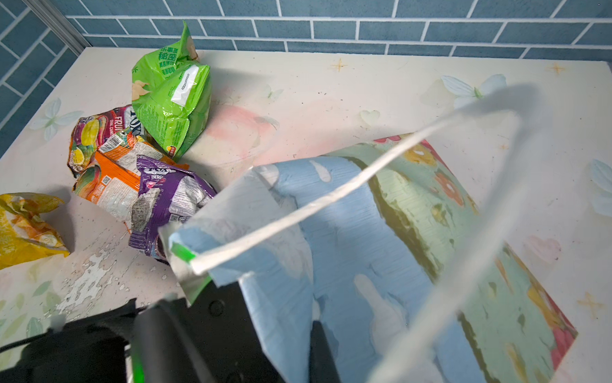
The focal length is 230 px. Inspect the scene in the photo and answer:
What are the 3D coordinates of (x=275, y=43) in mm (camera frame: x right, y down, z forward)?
(-69, -306, 525)

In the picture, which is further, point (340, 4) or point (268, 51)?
point (268, 51)

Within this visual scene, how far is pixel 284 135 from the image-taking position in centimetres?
42.1

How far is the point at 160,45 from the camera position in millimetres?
585

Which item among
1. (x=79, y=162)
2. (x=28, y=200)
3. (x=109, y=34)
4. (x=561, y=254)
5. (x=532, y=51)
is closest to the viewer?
(x=561, y=254)

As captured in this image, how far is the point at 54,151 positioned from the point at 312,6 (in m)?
0.58

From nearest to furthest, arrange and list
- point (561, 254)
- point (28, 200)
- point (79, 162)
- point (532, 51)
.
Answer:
point (561, 254) < point (28, 200) < point (79, 162) < point (532, 51)

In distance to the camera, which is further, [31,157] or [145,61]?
[31,157]

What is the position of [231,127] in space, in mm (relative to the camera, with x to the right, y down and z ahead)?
(-142, -112, 441)

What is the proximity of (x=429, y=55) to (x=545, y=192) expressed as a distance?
31.2 centimetres

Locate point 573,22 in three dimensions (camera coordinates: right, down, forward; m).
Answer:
(0.444, -0.262, 0.400)

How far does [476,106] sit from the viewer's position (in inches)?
15.71

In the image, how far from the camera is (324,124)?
42.4 centimetres

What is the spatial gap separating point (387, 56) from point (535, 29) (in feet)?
0.79

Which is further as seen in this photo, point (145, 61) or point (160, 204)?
point (145, 61)

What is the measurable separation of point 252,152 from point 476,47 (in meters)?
0.47

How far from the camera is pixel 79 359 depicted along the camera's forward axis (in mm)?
99

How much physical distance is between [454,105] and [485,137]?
0.07 metres

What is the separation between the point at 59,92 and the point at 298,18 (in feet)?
1.89

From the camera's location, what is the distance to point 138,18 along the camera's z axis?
53.5cm

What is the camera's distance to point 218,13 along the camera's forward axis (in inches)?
19.41

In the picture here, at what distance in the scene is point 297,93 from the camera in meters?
0.46

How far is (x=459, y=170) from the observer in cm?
36.0
